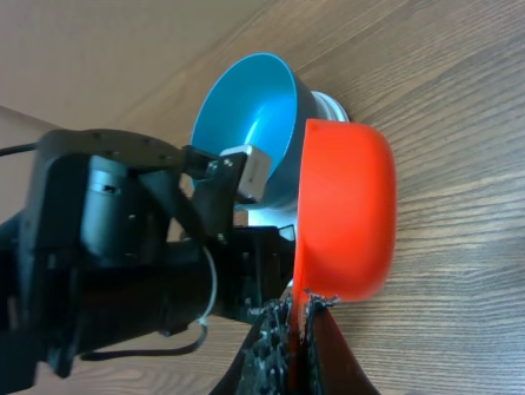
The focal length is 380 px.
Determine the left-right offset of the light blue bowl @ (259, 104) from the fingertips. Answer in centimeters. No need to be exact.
Roughly 6 centimeters left.

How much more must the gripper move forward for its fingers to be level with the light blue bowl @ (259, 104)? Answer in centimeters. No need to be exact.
38 centimeters or so.

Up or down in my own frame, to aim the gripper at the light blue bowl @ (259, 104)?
Go down.

